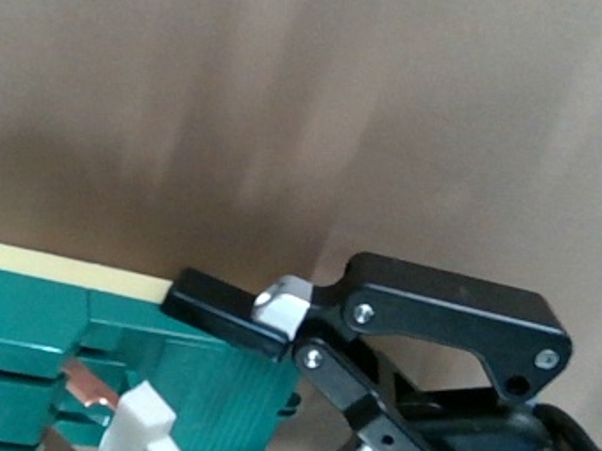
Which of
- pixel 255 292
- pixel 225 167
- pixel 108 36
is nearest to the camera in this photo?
pixel 108 36

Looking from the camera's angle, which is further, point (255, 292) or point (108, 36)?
point (255, 292)

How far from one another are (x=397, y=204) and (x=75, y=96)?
0.343 feet

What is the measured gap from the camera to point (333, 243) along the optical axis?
0.727 ft

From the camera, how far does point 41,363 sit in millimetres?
154

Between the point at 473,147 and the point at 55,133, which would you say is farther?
the point at 473,147

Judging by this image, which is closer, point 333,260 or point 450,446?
point 450,446

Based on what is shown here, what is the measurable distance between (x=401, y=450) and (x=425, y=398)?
2.1 cm

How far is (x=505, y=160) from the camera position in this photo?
0.229 m

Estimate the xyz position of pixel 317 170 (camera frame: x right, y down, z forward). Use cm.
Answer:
(0.4, -1.6, 20.9)

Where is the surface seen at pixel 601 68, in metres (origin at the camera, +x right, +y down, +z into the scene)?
(0.091, -0.048, 0.225)

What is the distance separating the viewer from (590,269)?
0.260 metres

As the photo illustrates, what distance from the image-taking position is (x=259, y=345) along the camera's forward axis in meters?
0.189

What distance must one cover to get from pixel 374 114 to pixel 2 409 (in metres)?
0.131

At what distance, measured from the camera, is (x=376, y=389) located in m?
0.188

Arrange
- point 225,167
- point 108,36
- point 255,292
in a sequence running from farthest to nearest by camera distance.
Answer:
point 255,292
point 225,167
point 108,36

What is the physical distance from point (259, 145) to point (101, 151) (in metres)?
0.045

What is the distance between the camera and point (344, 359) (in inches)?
7.33

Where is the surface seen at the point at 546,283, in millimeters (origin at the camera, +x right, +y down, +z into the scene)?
(86, 21, 256)

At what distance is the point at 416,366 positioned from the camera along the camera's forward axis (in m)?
0.256

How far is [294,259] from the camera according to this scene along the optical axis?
8.62 inches

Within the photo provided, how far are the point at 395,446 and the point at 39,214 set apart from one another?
4.61 inches

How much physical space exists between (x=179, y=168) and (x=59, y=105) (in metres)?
0.038
